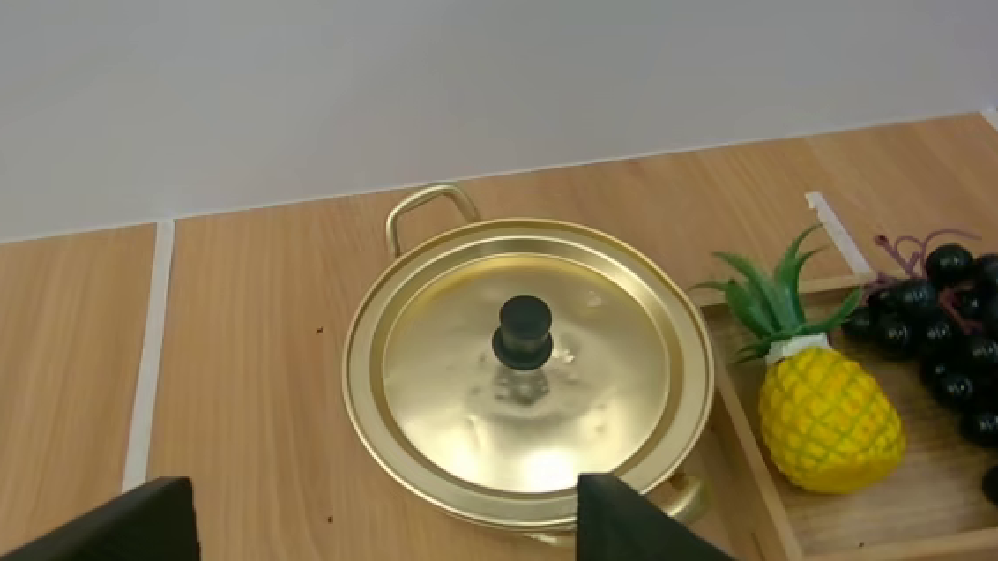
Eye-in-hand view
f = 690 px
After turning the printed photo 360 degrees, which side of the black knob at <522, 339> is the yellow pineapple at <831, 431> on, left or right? right
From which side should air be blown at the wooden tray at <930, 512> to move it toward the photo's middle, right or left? right
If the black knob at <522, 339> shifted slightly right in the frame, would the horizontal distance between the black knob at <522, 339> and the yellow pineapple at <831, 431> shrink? yes
